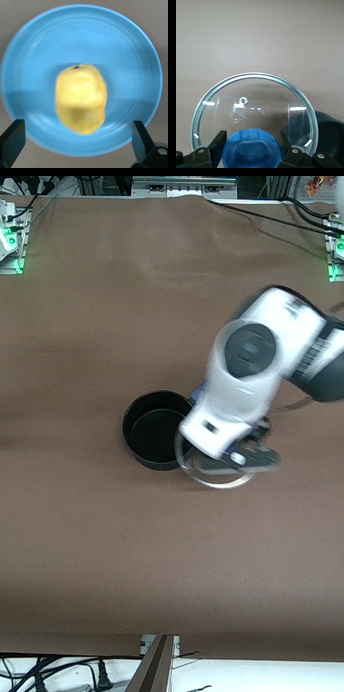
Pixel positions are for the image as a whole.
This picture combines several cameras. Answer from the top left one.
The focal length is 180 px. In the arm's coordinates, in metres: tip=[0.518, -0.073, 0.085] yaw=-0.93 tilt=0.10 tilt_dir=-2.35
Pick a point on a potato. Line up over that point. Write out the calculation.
Potato: pixel (81, 98)
Where the gripper would land: (81, 105)
Gap right in the picture ~ 0.000 m
Gap up in the picture ~ 0.009 m
Picture right, in the arm's axes = (cos(yaw), sin(yaw)) = (cos(-0.93), sin(-0.93)) = (0.598, -0.802)
Picture up, in the arm's axes = (-sin(yaw), cos(yaw)) = (0.802, 0.598)
Move = gap right * picture right + gap up * picture up = 0.000 * (0.598, -0.802) + 0.009 * (0.802, 0.598) = (0.007, 0.005) m
New position = tip + move = (0.518, -0.073) + (0.007, 0.005) = (0.525, -0.068) m
Distance to move = sqrt(0.007**2 + 0.005**2) = 0.009 m
Already lined up (within 0.02 m)? 0.009 < 0.02, so yes
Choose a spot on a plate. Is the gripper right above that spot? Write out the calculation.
Plate: pixel (129, 53)
Where the gripper would land: (81, 105)
Gap right in the picture ~ 0.061 m
Gap up in the picture ~ 0.050 m
Picture right, in the arm's axes = (cos(yaw), sin(yaw)) = (cos(-0.93), sin(-0.93)) = (0.598, -0.802)
Picture up, in the arm's axes = (-sin(yaw), cos(yaw)) = (0.802, 0.598)
Move = gap right * picture right + gap up * picture up = 0.061 * (0.598, -0.802) + 0.050 * (0.802, 0.598) = (0.077, -0.019) m
New position = tip + move = (0.518, -0.073) + (0.077, -0.019) = (0.595, -0.092) m
Distance to move = sqrt(0.077**2 + (-0.019)**2) = 0.079 m
Lined up (within 0.02 m)? 0.079 >= 0.02, so no
